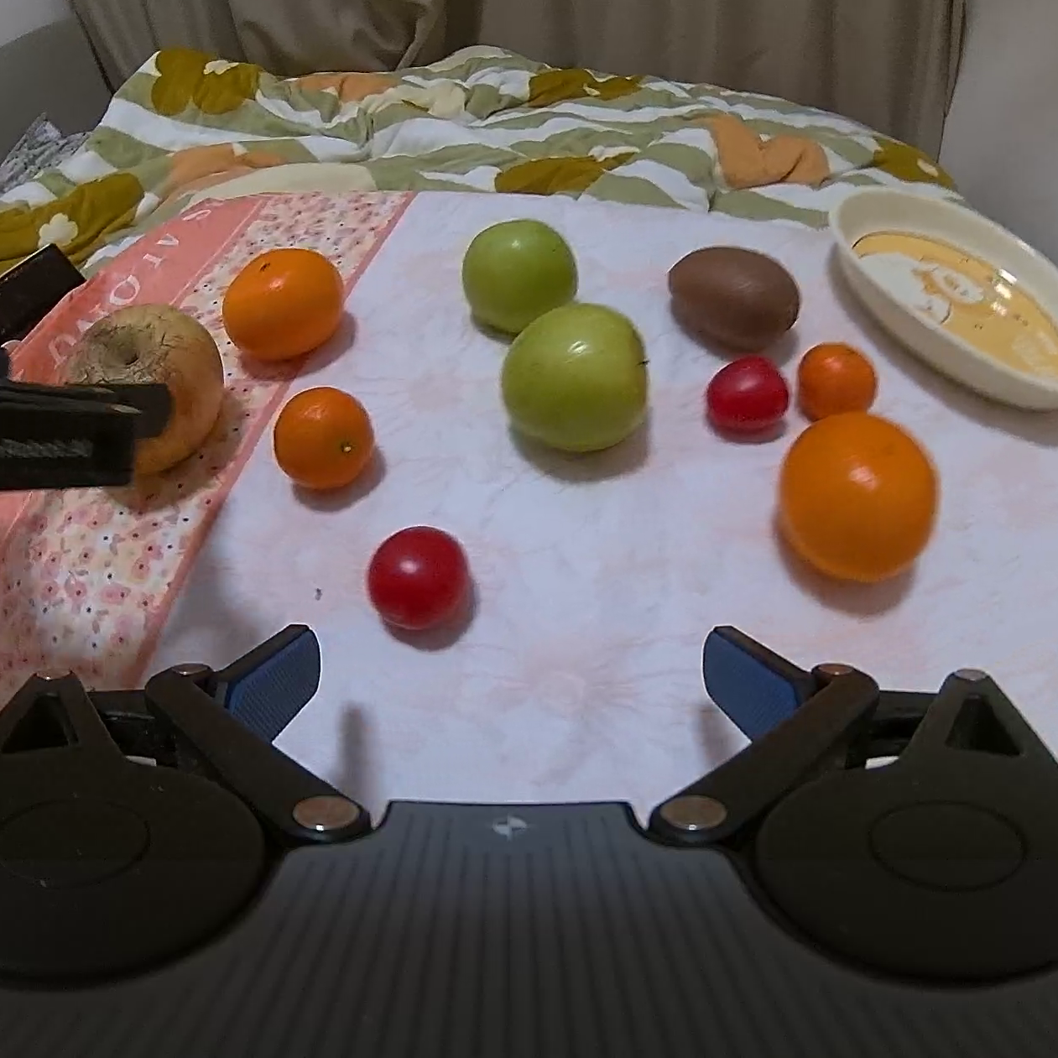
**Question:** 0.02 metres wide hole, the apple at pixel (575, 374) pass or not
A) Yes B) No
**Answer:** B)

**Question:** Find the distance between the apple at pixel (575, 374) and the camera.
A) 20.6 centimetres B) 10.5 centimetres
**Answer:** A)

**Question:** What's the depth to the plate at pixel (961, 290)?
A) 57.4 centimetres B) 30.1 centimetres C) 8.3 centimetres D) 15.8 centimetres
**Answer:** B)

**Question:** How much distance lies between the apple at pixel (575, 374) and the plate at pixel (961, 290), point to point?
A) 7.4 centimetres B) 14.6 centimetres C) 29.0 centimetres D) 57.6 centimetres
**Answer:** C)

